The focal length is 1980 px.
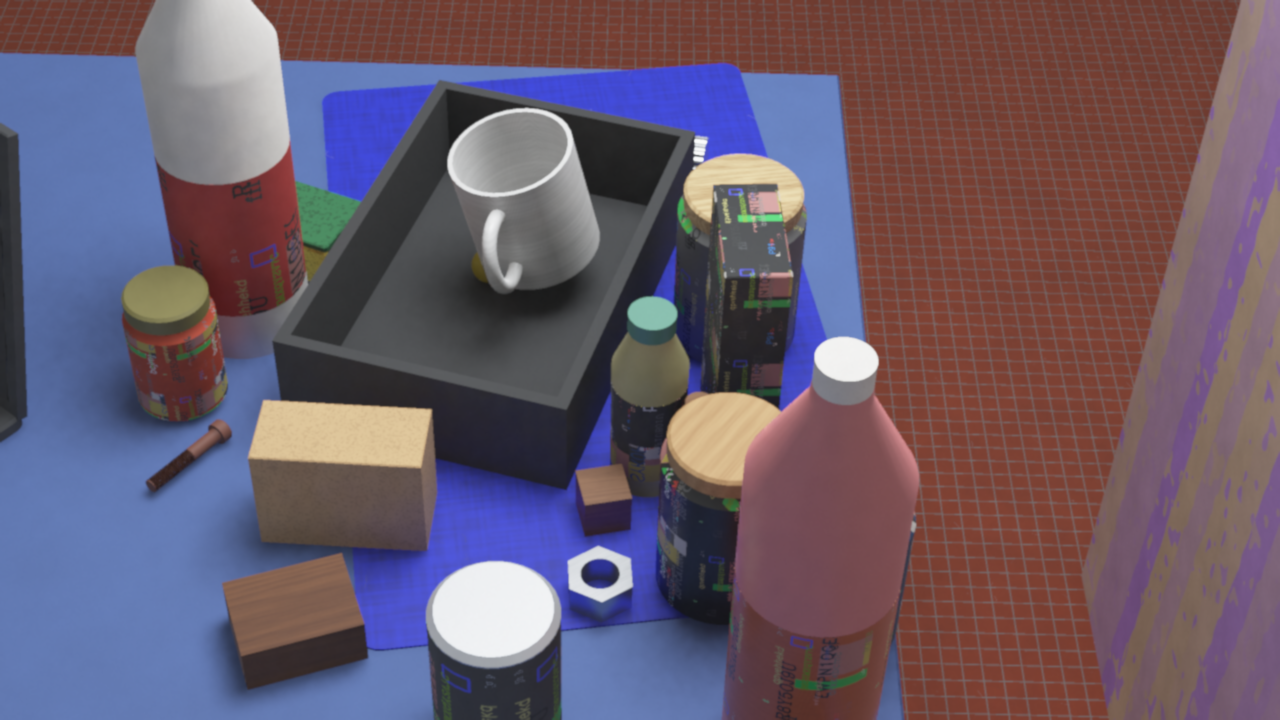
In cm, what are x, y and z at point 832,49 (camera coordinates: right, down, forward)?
(26.9, -43.4, 276.6)

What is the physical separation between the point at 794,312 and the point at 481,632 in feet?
1.30

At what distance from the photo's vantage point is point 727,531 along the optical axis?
1.15 m

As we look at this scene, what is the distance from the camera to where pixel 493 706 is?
1.08m

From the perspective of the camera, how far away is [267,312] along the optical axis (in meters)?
1.35

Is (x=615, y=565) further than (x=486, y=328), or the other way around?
(x=486, y=328)

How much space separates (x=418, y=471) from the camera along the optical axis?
1198 mm

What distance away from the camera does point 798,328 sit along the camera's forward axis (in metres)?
1.41

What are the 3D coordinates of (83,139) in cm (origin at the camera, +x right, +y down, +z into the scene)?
(-43.5, -17.2, 154.6)

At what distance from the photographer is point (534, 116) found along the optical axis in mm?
1369

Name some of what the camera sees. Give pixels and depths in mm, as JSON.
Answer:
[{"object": "bottle", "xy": [646, 392], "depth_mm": 1221}]

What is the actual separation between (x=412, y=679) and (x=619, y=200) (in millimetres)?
463

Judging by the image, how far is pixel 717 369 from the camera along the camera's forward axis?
4.034 ft

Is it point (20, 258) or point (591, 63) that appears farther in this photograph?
point (591, 63)

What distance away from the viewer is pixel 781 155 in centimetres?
155.3

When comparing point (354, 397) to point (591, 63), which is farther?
point (591, 63)

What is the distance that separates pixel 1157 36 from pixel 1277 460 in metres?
1.46

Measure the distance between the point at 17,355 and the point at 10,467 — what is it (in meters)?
0.07
